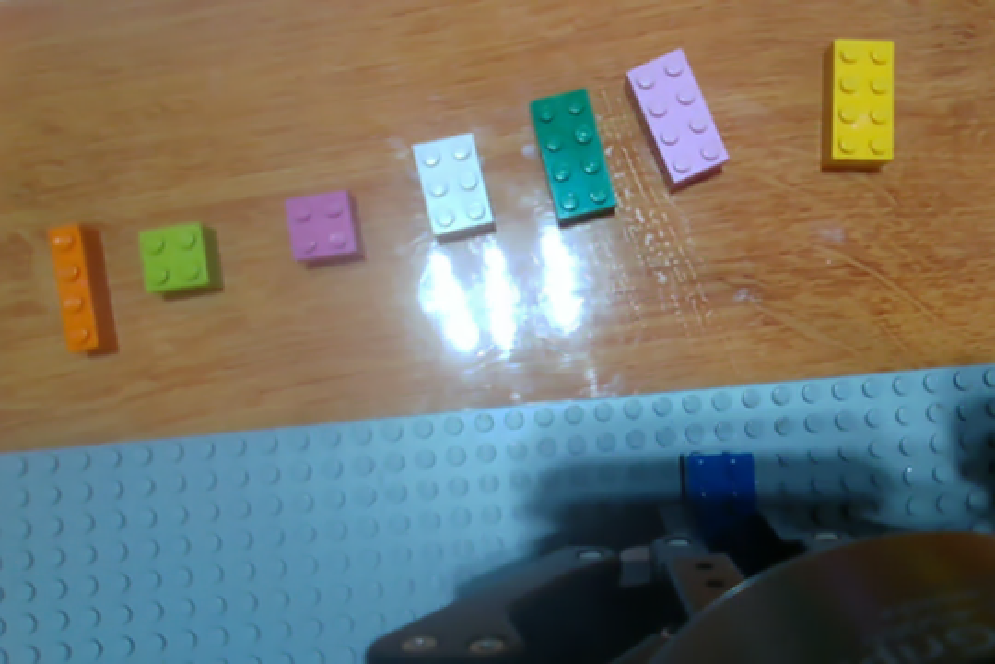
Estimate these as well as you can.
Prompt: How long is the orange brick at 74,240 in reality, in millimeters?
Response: close to 32 millimeters

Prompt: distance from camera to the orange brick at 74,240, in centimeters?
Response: About 21.2 centimeters.

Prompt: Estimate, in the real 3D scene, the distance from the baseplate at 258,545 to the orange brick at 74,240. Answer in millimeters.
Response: Looks like 90 millimeters.

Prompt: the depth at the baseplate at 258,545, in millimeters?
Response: Its depth is about 216 millimeters.

